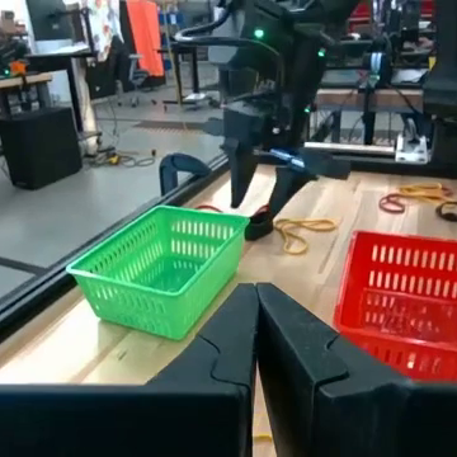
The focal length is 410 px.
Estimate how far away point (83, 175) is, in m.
3.700
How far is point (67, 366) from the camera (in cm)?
31.9
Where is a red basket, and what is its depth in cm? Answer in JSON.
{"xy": [425, 311], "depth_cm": 35.8}
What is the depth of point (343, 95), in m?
1.705
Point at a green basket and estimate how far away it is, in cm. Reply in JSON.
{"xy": [151, 277], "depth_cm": 43.5}
